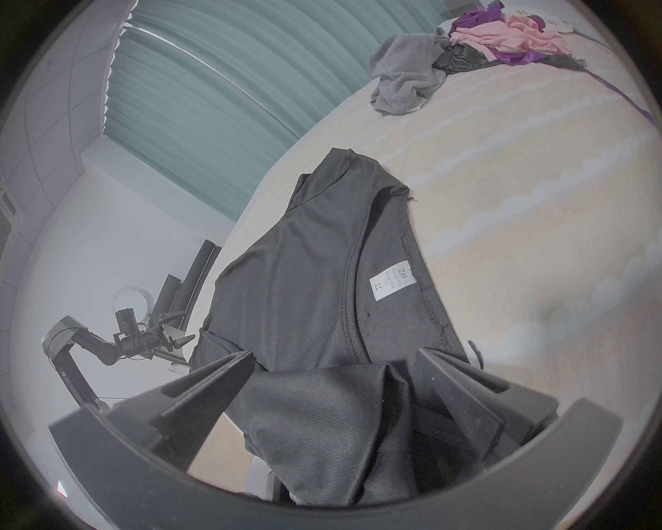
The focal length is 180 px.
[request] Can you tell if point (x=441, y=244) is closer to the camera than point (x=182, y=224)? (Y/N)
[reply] Y
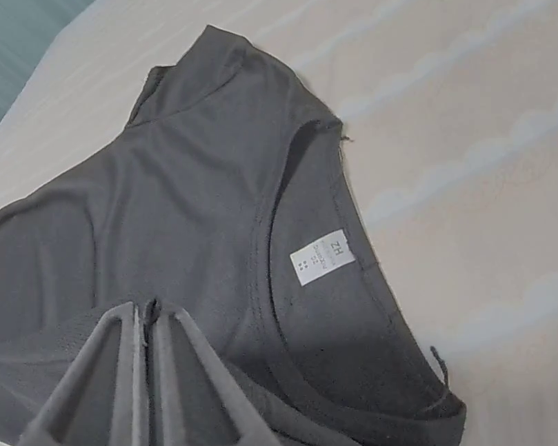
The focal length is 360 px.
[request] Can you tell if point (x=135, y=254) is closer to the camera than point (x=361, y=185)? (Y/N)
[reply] N
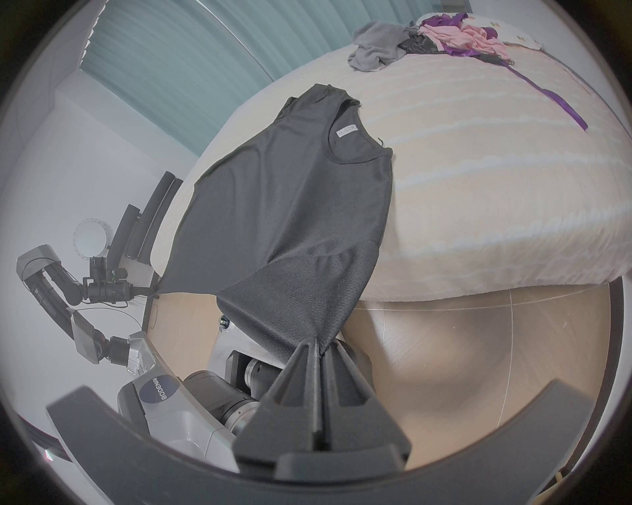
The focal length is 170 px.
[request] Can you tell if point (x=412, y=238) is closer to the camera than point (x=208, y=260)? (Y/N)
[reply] Y
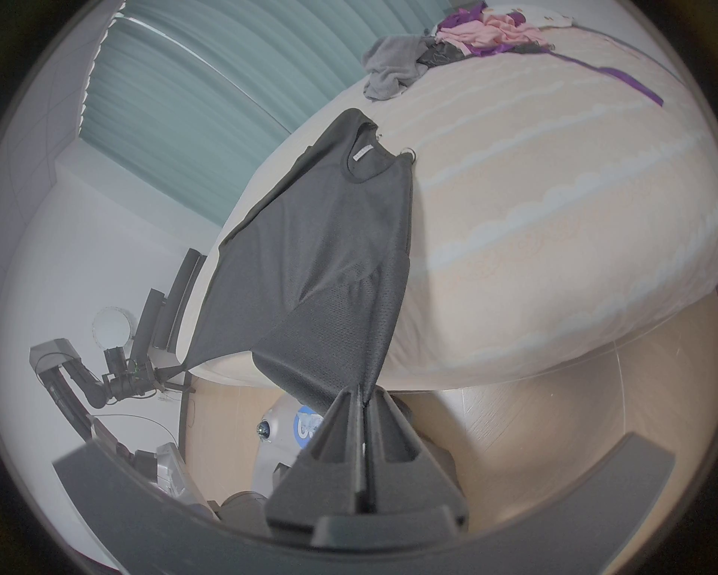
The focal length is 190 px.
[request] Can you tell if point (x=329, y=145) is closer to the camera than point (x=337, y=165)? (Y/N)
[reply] N
